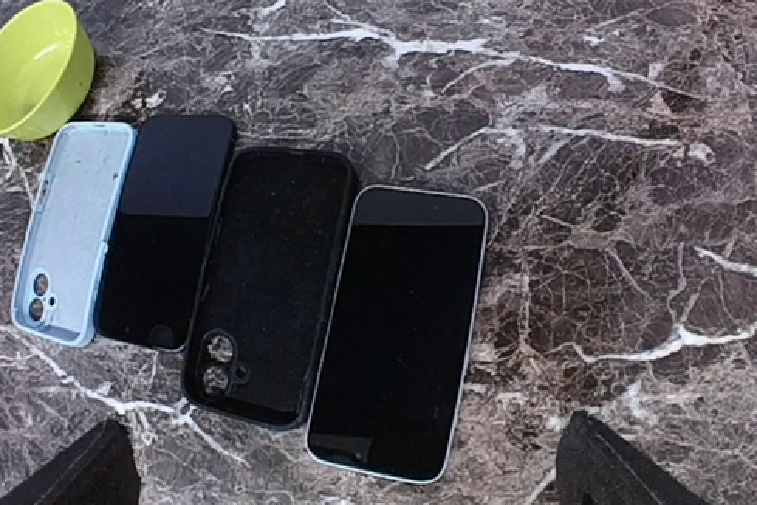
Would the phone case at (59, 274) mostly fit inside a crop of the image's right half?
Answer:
no
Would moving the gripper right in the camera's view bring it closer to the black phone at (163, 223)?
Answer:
no
